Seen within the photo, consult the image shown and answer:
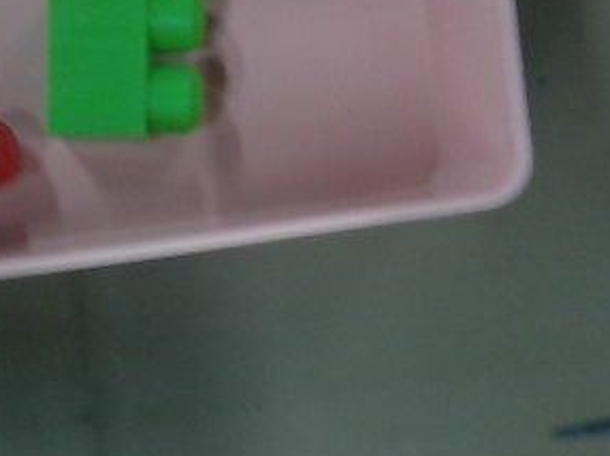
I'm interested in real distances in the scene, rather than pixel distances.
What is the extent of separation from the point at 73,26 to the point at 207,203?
87 mm

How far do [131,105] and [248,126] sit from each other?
0.173ft

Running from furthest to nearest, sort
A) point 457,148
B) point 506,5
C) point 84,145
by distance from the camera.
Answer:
point 84,145
point 457,148
point 506,5

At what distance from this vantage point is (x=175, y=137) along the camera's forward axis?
401mm

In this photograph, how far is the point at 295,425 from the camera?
40.5 centimetres

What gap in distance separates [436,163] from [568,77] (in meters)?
0.062

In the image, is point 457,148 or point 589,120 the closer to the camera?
point 457,148

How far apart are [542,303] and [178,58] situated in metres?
0.177

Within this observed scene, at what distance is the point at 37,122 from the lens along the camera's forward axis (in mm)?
401

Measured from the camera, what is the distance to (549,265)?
405mm

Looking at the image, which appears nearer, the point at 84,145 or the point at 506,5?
the point at 506,5

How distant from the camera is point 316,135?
0.401 meters

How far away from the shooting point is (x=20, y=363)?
405 millimetres

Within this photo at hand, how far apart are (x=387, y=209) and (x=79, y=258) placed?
3.81 inches

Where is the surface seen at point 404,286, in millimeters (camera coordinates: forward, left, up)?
(405, -40, -24)

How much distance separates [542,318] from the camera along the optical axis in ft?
1.331

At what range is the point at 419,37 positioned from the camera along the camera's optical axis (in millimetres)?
400

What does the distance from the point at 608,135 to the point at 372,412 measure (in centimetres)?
14.6

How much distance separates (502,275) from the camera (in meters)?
0.405

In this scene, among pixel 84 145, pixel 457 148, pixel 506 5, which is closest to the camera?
pixel 506 5

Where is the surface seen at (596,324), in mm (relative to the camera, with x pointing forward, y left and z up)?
(406, -116, -39)

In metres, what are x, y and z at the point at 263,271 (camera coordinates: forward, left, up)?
(0.404, 0.017, -0.018)

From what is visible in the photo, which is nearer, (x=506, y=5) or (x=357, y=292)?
(x=506, y=5)
